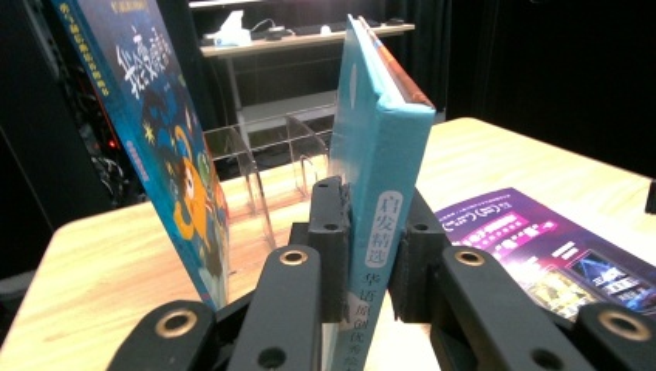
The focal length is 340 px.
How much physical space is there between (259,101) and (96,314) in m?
1.72

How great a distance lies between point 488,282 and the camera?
0.212ft

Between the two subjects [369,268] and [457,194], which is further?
[457,194]

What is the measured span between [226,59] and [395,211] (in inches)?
73.50

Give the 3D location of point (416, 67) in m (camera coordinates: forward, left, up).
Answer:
(2.492, -0.653, 0.888)

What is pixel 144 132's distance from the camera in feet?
0.75

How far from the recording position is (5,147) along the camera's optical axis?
39.90 inches

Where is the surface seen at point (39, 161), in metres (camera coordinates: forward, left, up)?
(1.242, 1.080, 0.093)

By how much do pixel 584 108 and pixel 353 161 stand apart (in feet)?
5.11

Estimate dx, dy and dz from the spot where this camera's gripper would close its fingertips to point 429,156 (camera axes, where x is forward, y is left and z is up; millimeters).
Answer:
(490, -171, 61)

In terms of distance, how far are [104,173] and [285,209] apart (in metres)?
1.40

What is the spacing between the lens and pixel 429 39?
2433 millimetres

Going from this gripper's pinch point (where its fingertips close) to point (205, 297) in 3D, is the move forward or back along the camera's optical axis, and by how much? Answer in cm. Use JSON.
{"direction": "forward", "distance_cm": 17.0}

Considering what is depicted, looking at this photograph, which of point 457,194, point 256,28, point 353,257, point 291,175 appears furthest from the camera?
point 256,28

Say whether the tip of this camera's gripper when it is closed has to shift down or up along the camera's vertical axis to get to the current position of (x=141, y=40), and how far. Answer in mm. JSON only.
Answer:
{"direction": "up", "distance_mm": 127}

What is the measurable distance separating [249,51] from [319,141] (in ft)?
3.94

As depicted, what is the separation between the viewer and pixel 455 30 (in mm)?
1416

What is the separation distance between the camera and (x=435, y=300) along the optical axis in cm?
7.7

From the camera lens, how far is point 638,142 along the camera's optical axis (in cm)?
114.0

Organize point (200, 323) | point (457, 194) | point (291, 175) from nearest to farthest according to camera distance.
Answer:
point (200, 323) → point (457, 194) → point (291, 175)

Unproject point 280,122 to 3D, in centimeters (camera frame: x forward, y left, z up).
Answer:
(47.3, 6.8, 8.9)

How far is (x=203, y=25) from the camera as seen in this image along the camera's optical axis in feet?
5.35

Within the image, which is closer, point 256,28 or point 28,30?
point 28,30

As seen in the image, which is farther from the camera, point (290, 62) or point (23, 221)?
point (290, 62)

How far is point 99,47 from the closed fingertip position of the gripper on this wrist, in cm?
18.6

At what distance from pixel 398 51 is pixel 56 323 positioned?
96.23 inches

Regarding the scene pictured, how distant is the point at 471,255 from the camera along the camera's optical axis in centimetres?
7.4
